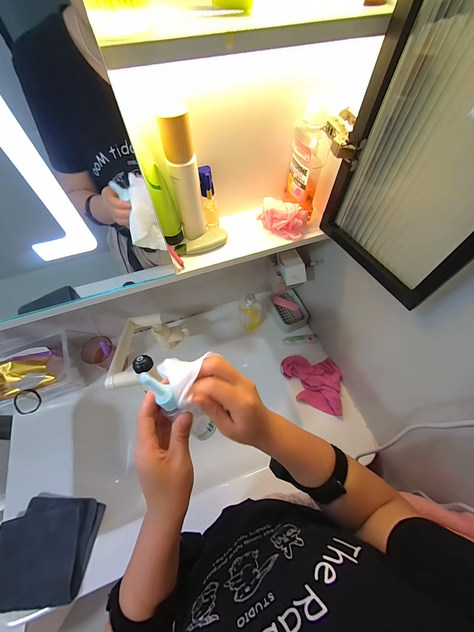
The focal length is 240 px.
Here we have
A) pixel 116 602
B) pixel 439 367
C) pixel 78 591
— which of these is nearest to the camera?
pixel 116 602

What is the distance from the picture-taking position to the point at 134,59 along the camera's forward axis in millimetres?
201

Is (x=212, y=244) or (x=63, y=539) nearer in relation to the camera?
(x=212, y=244)

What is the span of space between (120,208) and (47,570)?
2.247ft

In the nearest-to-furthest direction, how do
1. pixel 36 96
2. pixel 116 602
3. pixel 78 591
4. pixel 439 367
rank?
pixel 116 602 < pixel 439 367 < pixel 78 591 < pixel 36 96

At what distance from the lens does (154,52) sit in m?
0.203

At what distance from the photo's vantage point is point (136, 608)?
0.779 feet

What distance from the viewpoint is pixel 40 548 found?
46.3 cm

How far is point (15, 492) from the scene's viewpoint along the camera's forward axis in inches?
20.54

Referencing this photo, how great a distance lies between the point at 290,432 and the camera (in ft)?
1.005

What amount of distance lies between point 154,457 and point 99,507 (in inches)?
17.29

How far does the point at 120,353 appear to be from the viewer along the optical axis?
477 millimetres

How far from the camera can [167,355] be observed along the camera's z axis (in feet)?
2.235

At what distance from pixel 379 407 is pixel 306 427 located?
169 millimetres

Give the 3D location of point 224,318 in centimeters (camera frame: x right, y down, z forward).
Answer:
(-3.9, 0.8, 72.4)

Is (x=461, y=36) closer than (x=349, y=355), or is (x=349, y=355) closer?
(x=461, y=36)

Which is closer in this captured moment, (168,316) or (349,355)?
(349,355)

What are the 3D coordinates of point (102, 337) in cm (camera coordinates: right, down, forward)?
(-32.3, 5.2, 58.2)

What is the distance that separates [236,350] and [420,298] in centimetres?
47.4

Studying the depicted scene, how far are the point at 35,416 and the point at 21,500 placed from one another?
16.7 centimetres

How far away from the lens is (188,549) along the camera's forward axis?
0.306 metres

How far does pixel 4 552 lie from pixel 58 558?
0.100m

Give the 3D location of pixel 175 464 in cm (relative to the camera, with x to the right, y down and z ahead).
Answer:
(-6.3, 15.2, 24.7)
